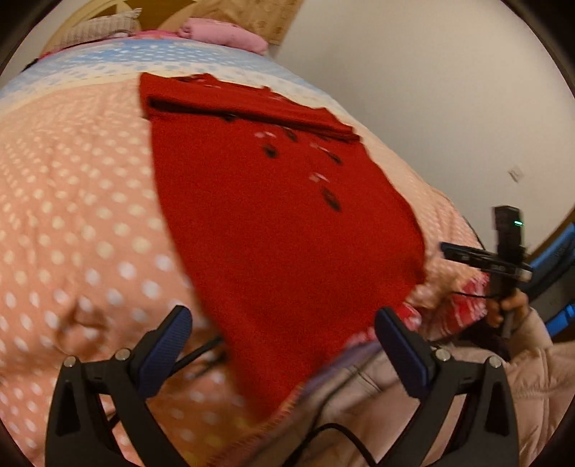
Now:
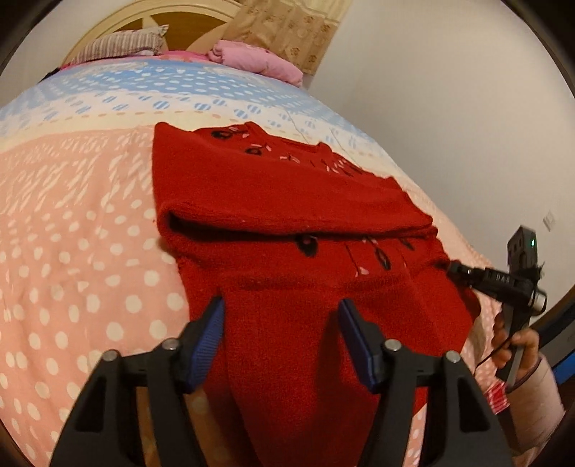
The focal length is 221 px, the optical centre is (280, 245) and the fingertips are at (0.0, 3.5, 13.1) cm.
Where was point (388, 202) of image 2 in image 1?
[312, 114]
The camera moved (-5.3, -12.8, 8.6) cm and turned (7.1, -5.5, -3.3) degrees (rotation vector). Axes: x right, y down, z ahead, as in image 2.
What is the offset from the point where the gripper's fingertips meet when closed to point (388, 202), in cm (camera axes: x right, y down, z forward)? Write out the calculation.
In image 1: (312, 114)
Lens distortion: too large to triangulate
Depth: about 27.6 cm
Right of the camera: about 15.0 cm
Down from the camera: about -6.0 cm
Offset = (right, down, depth) - fingertips = (15.0, -6.0, 27.6) - (0.0, 3.5, 13.1) = (15.0, -9.5, 14.5) cm
If I closed now, would that point be between the fingertips? no
